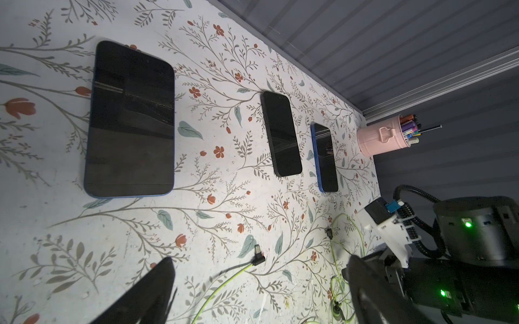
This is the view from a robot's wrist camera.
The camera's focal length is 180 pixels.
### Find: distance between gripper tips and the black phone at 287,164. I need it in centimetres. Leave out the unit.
24.1

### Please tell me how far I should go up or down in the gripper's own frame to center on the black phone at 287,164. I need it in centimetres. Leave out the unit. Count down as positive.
6.4

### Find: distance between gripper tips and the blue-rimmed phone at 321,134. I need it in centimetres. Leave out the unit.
37.6

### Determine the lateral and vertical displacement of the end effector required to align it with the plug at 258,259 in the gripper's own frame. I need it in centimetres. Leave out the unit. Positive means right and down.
-0.1, 13.4

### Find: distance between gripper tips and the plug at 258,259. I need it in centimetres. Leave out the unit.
16.9

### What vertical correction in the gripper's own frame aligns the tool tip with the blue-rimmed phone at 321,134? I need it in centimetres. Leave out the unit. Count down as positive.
4.9

